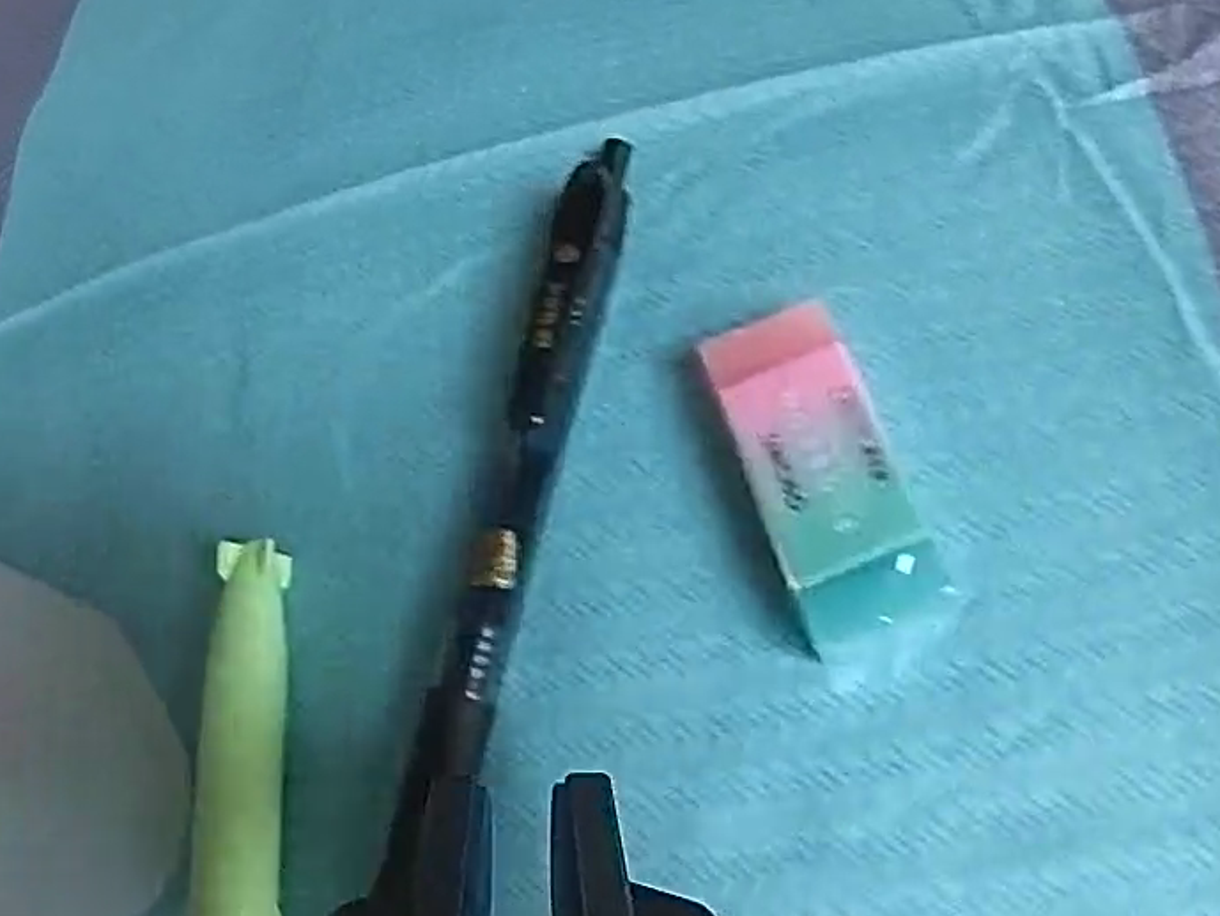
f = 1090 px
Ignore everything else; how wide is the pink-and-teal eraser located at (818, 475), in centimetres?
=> 2.0 cm.
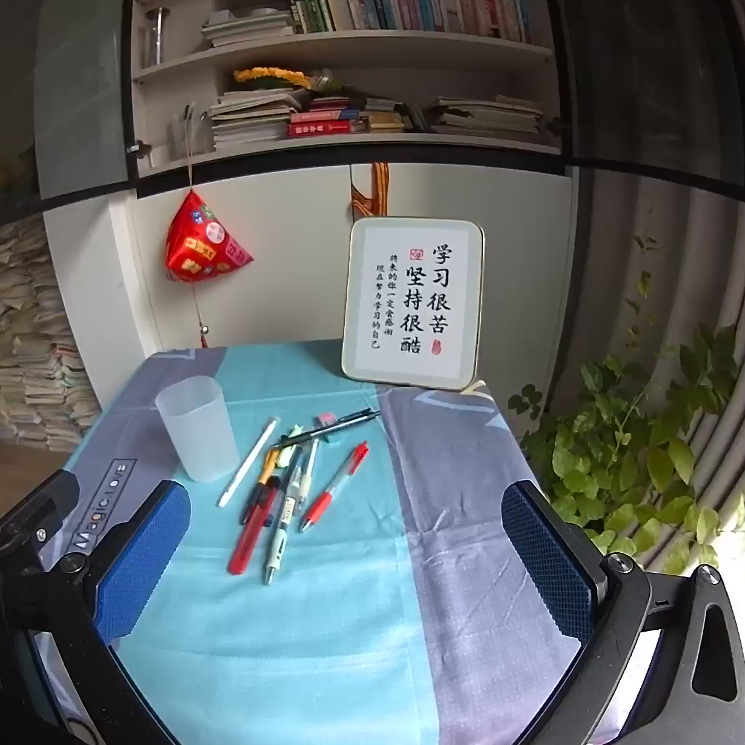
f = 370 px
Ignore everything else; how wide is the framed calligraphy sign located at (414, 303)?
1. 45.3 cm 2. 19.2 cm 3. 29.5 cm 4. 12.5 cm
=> 2
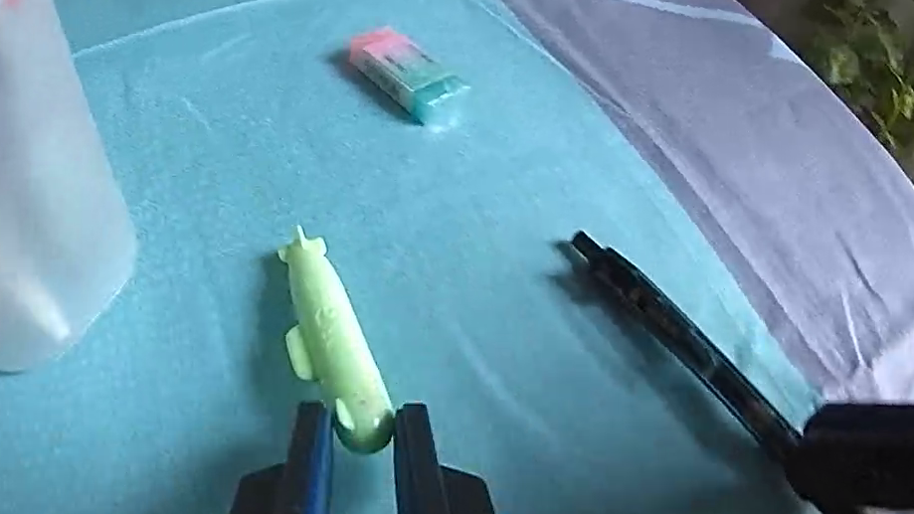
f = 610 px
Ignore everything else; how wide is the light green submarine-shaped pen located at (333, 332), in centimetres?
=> 1.9 cm.
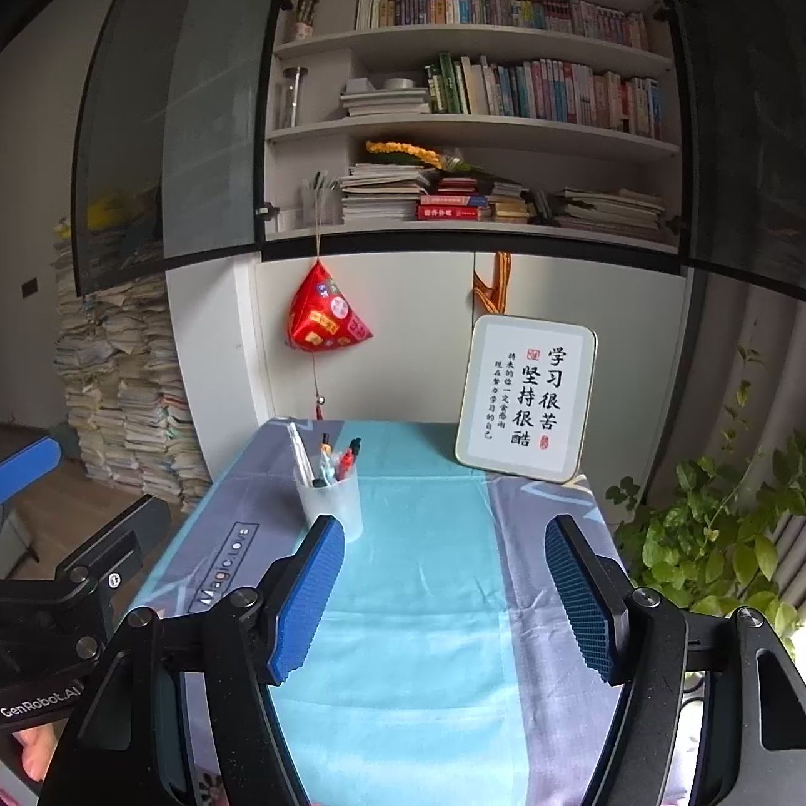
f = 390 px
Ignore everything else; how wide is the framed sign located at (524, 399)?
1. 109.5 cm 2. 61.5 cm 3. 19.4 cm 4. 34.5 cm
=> 3
